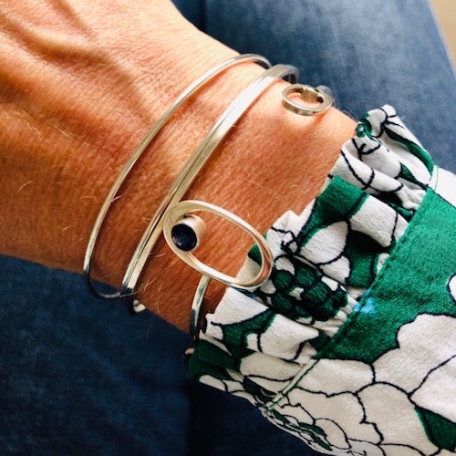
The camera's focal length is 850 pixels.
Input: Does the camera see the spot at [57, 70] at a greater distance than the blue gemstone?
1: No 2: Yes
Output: 2: Yes
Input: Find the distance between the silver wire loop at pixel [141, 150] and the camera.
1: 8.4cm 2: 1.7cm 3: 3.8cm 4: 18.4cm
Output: 4: 18.4cm
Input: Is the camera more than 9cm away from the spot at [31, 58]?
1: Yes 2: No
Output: 1: Yes
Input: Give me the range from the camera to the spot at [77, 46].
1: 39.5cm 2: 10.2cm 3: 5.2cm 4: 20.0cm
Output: 4: 20.0cm
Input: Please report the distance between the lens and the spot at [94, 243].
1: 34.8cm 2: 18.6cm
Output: 2: 18.6cm
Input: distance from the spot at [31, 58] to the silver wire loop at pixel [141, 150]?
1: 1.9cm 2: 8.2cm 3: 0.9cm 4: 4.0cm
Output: 4: 4.0cm
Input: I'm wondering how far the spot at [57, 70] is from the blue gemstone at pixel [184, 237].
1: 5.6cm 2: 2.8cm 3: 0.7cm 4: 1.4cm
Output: 1: 5.6cm
